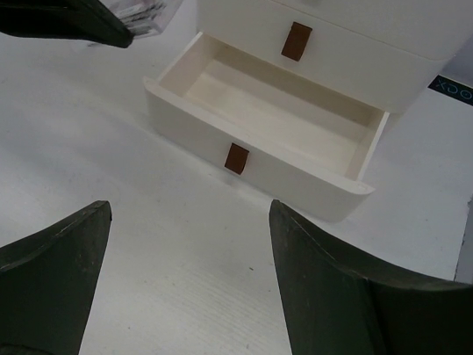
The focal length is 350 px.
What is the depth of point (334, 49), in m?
0.342
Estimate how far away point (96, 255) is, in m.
0.131
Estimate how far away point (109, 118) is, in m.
0.450
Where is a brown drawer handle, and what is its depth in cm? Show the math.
Pixel: (297, 39)
Edges: (290, 58), (303, 25)
Apparent span = √((303 − 290)² + (58 − 25)²) = 35 px
Physical span ≈ 3.4 cm
Distance = focal length × physical span / apparent span = 350 × 3.4 / 35 = 34.0 cm
